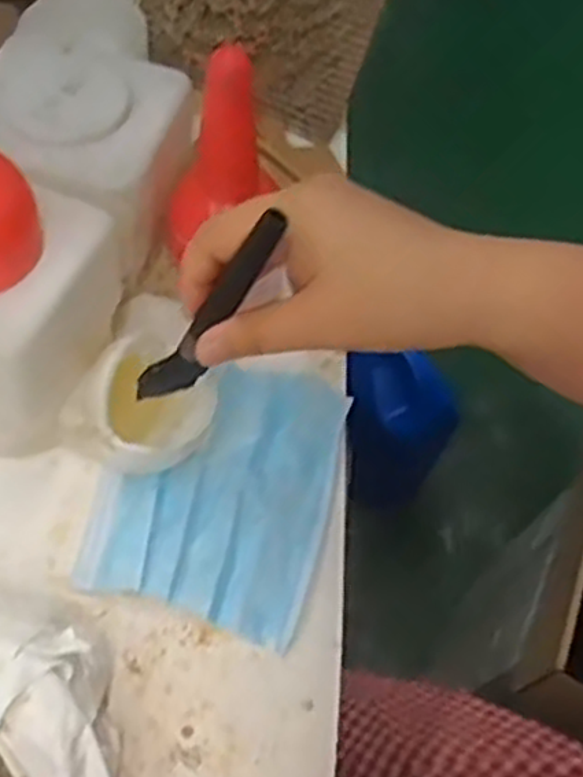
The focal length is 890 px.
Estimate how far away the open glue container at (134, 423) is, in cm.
47.7
